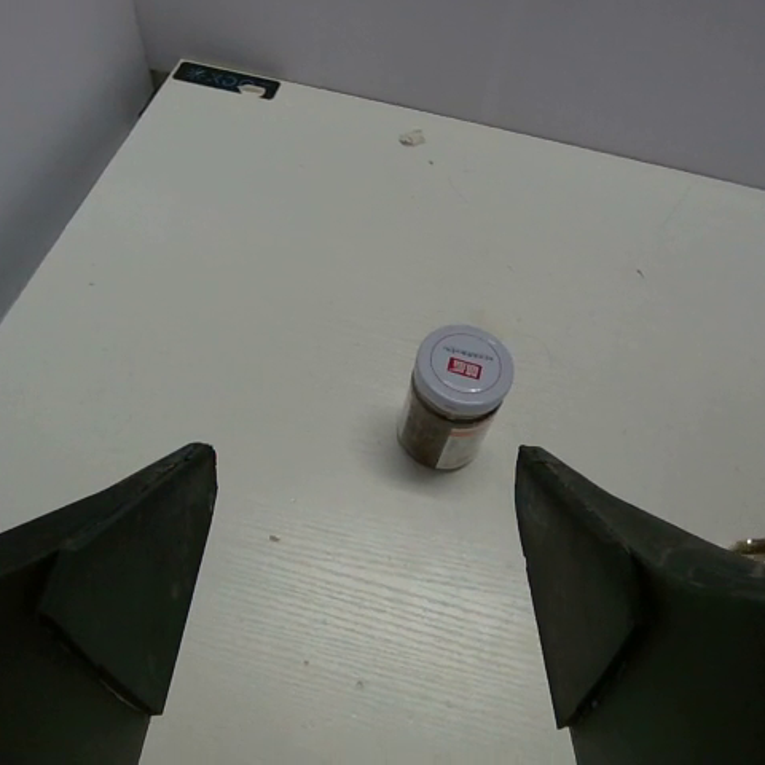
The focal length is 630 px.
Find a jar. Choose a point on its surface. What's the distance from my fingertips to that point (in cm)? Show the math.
Where the fingertips would meet: pixel (362, 459), depth ≈ 14.9 cm
Jar: pixel (462, 375), depth ≈ 38.2 cm
Forward = object depth - fingertip depth = 38.2 - 14.9 = 23.3 cm
Right of the fingertips ≈ 5.3 cm
Down from the fingertips ≈ -2.5 cm
Total distance = sqrt(forward^2 + right^2 + down^2) = sqrt(23.3^2 + 5.3^2 + (-2.5)^2) = 24.0 cm
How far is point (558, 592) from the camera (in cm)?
11.0
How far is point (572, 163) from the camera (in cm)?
65.6
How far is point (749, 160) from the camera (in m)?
0.64
